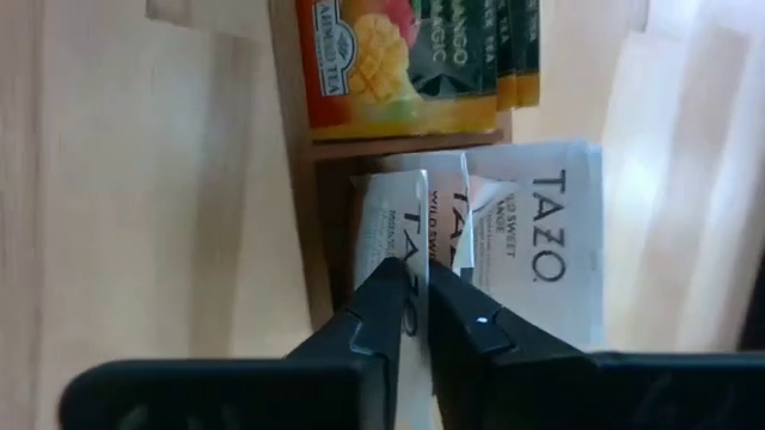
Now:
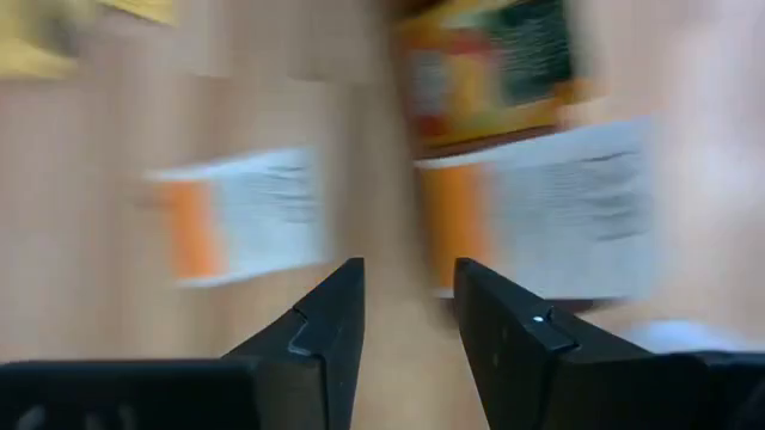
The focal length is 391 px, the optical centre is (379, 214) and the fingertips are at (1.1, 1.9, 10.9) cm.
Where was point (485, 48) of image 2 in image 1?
[405, 10]
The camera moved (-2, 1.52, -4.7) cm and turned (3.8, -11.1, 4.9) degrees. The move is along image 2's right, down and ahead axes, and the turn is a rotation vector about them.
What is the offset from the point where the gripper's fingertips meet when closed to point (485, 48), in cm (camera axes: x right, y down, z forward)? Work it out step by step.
In image 1: (405, 10)
Lens distortion: small
With the camera's turn undone = (405, 10) rotated by (-3.8, 11.1, -4.9) degrees = (464, 32)
Disparity in x = 464 - 485 = -21 px
Pixels from centre = 464 - 379 = 85 px
Depth = (focal length * move right - pixels from centre * move ahead) / disparity = (391 * (-2) - 85 * (-4.7)) / (-21) = (-782 - (-399.5)) / (-21) = -382.5 / (-21) = 18.2 cm
Right of the camera = (x - centre x) * depth / focal length = (485 - 379) * 18.2 / 391 = 4.9 cm
Down from the camera = (y - centre y) * depth / focal length = (48 - 214) * 18.2 / 391 = -7.7 cm
Offset = (right, down, depth) - fingertips = (4.9, -7.7, 18.2) - (1.1, 1.9, 10.9) = (3.8, -9.6, 7.3) cm
Would closing now pinch that exact spot? no
